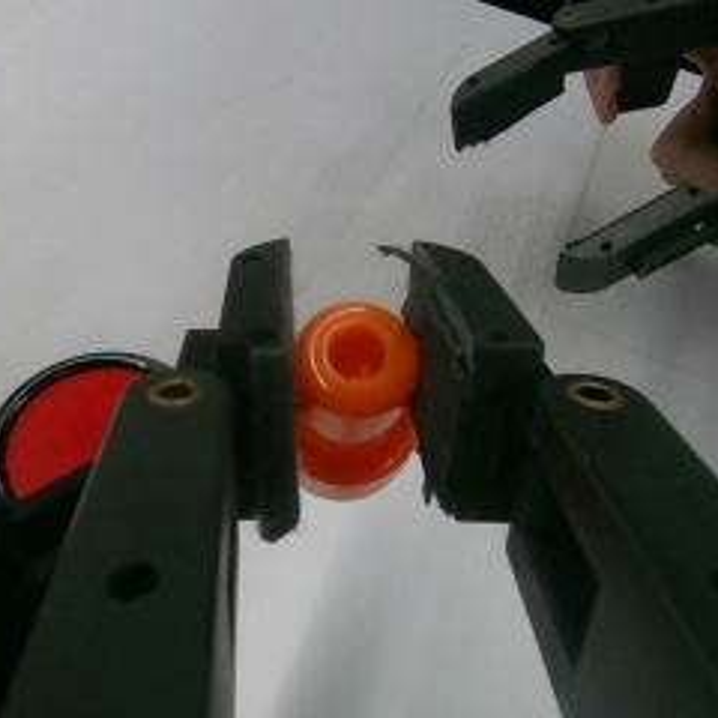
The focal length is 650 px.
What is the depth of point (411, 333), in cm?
10.6
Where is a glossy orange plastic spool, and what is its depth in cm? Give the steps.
Position in the image: (354, 342)
Edge pixels: (356, 303), (356, 498)
Span in pixels = 498 - 303 = 195 px
Real span ≈ 3.3 cm
Depth = focal length * real span / span in pixels = 650 * 3.3 / 195 = 11.0 cm
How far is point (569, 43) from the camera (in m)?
0.20
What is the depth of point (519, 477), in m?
0.09
